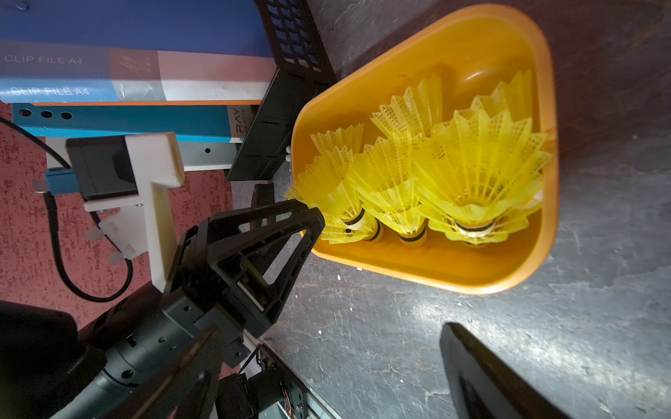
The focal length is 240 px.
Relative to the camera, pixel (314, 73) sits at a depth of 29.6 centimeters.
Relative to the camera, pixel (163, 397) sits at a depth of 6.4 centimeters.
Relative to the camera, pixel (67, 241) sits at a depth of 53.5 centimeters.
